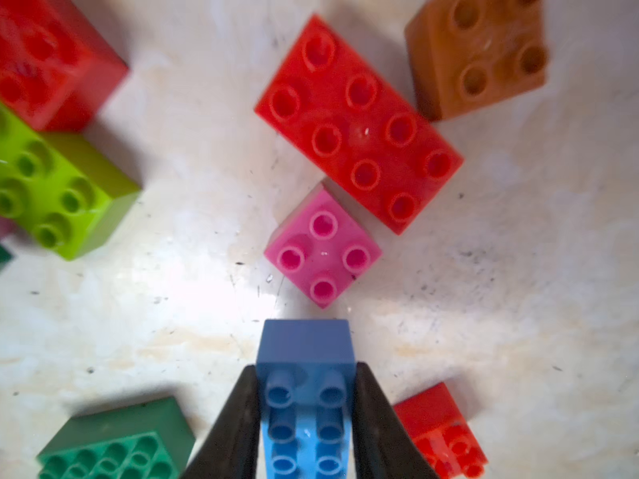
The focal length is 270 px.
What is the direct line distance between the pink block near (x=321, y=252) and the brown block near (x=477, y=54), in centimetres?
around 7.2 cm
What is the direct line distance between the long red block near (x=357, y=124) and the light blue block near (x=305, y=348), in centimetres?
around 6.8 cm
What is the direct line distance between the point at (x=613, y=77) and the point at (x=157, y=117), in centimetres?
around 16.9 cm
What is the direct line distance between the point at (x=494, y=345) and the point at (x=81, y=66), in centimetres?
around 19.4 cm
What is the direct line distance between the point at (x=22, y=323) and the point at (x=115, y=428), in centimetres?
around 6.5 cm
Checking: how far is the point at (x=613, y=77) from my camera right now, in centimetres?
around 10.4 cm
